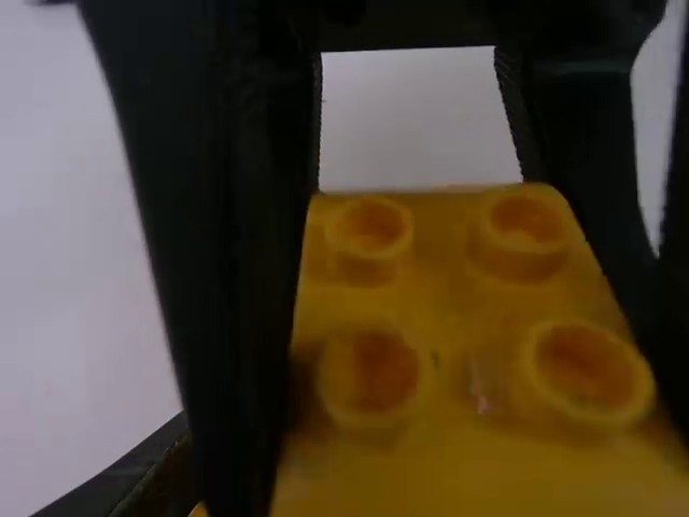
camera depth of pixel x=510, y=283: 4.1 cm.
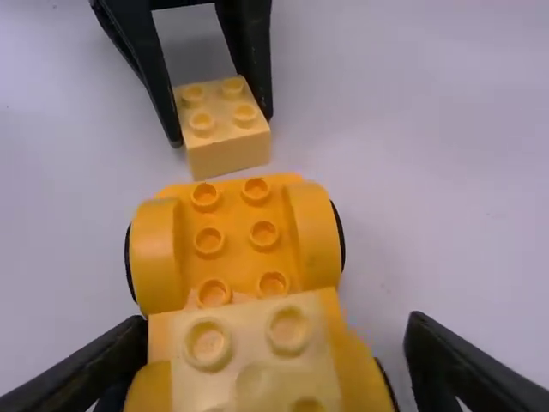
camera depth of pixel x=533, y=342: 10.9 cm.
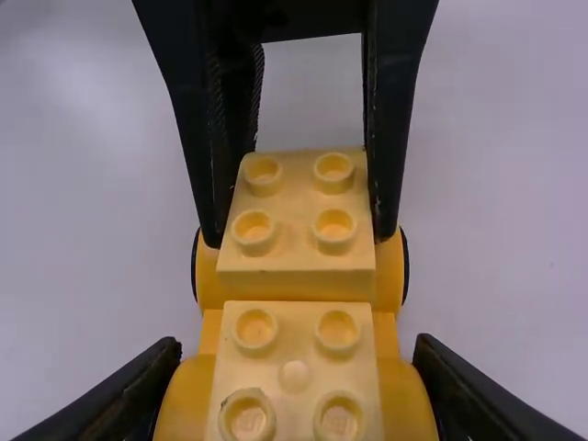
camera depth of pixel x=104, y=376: 10.9 cm.
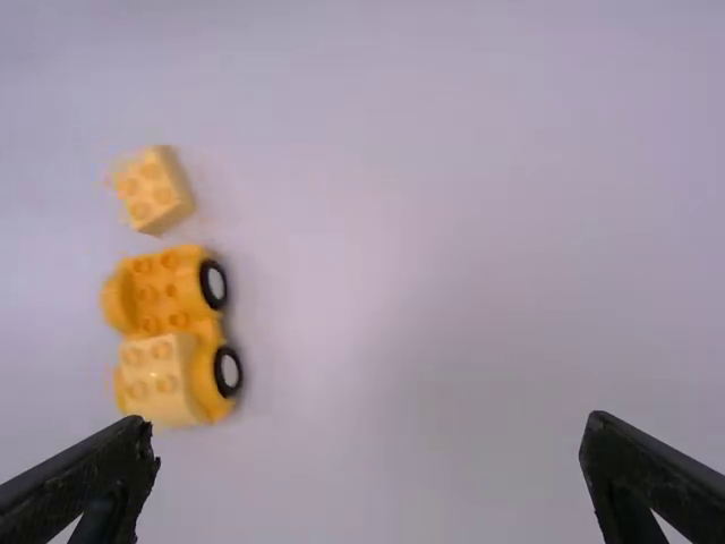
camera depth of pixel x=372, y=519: 23.3 cm.
